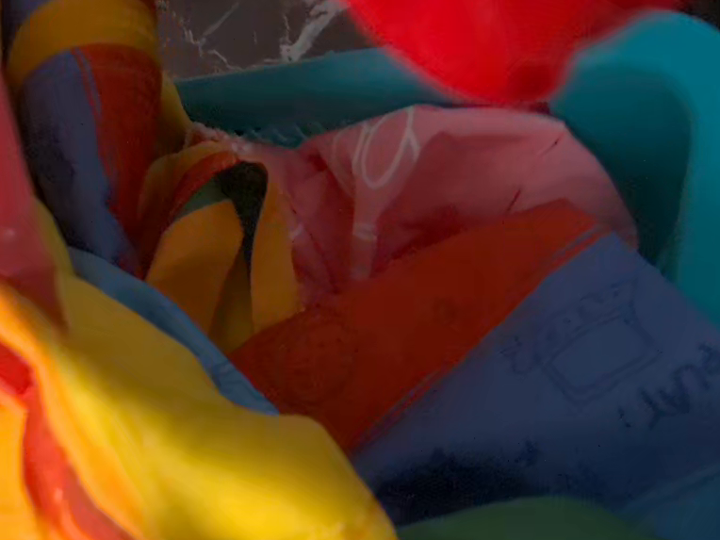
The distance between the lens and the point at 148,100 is 19.2 centimeters.
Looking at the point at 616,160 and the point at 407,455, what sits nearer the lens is the point at 407,455.
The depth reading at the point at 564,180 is 20.1 centimeters.
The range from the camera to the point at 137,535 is 8.0 centimeters.
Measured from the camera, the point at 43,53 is 17.4 centimeters away.
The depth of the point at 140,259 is 17.8 centimeters.
